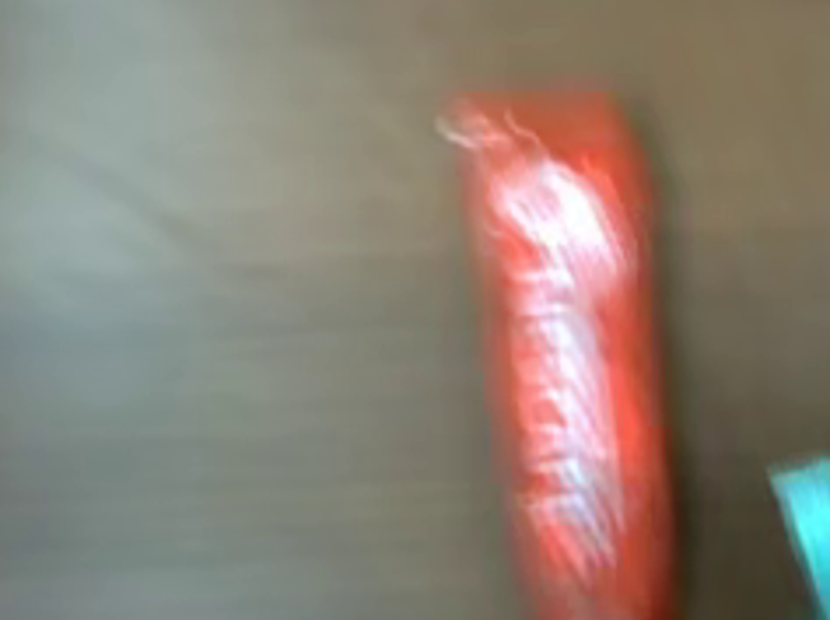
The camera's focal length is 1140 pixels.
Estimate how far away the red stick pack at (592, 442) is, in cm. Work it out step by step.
True span ≈ 3.3 cm
Edge pixels: (504, 456), (660, 432)
Span in the image = √((660 − 504)² + (456 − 432)²) = 158 px
Distance = focal length × true span / span in the image = 1140 × 3.3 / 158 = 23.8 cm
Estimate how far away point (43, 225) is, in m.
0.26
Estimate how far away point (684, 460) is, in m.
0.23
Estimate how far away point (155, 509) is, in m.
0.25
